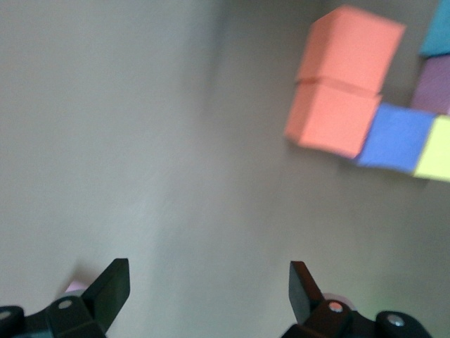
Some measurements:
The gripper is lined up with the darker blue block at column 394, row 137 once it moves 17 centimetres right and 9 centimetres up.
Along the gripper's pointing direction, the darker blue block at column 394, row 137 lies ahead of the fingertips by 11 centimetres.
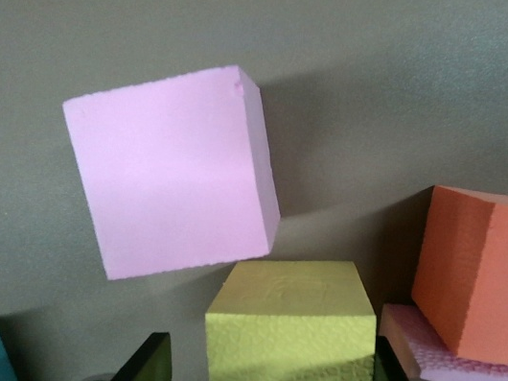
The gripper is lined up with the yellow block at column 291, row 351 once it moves 1 centimetre right and 2 centimetres up.
